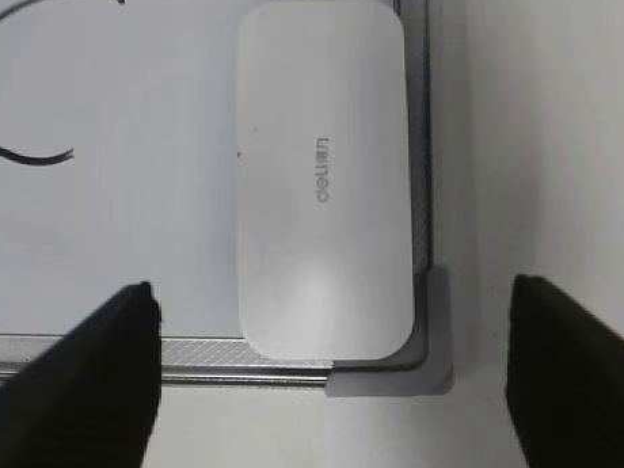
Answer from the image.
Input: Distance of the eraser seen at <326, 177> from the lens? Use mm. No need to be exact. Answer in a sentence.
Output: In camera coordinates, the eraser seen at <326, 177> has a depth of 233mm.
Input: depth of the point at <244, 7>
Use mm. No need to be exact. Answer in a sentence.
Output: The point at <244, 7> appears at a camera distance of 263mm.
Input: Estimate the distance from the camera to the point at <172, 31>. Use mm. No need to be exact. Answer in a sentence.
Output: The picture puts the point at <172, 31> at a depth of 265mm.
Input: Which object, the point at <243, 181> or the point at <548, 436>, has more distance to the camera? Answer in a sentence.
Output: As for the point at <243, 181> and the point at <548, 436>, the farther away is the point at <243, 181>.
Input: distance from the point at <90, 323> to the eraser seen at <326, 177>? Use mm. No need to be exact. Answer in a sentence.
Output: The straight-line distance between the point at <90, 323> and the eraser seen at <326, 177> is 140mm.
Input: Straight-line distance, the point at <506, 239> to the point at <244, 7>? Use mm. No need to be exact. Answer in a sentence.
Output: In the real scene, the point at <506, 239> and the point at <244, 7> are separated by 138mm, point to point.
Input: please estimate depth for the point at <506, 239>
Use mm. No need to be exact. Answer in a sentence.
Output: The estimated depth of the point at <506, 239> from the camera is 254mm.
